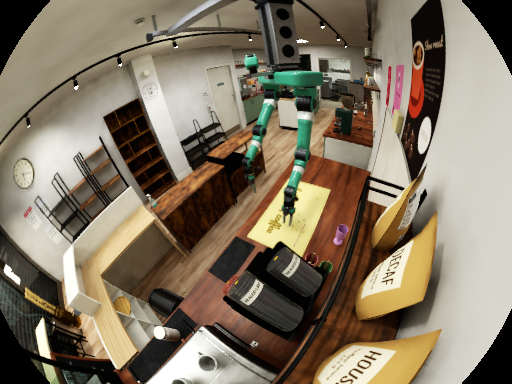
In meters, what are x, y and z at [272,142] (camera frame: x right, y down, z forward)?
(0.404, -1.213, 4.020)

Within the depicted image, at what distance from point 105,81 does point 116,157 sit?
142.6 centimetres

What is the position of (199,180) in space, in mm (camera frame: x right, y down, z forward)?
(-682, -139, 1964)

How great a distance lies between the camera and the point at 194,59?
2.84 m

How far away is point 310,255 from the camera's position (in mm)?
808

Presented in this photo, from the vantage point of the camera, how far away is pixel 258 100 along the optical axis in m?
5.13

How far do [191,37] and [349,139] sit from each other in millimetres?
2955

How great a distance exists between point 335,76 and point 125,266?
38.857 ft

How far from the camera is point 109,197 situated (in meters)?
2.42

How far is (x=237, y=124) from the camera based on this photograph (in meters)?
4.86

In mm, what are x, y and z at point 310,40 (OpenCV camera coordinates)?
(1677, -4661, 3539)

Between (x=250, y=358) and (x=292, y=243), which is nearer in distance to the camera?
(x=250, y=358)

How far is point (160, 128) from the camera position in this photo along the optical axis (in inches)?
104.21

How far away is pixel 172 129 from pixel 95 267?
2.67 metres

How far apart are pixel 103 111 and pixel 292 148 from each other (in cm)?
390.4

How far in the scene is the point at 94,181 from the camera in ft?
6.30

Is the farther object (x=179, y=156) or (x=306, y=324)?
(x=179, y=156)

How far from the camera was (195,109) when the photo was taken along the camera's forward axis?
3.45 metres

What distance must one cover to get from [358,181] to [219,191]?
163.7 cm

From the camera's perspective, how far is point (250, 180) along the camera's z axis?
3.989 ft

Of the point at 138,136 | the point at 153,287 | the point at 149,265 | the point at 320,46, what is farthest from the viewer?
the point at 320,46

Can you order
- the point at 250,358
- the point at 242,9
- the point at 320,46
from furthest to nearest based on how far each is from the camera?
the point at 320,46 → the point at 242,9 → the point at 250,358

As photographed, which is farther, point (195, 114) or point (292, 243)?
point (195, 114)
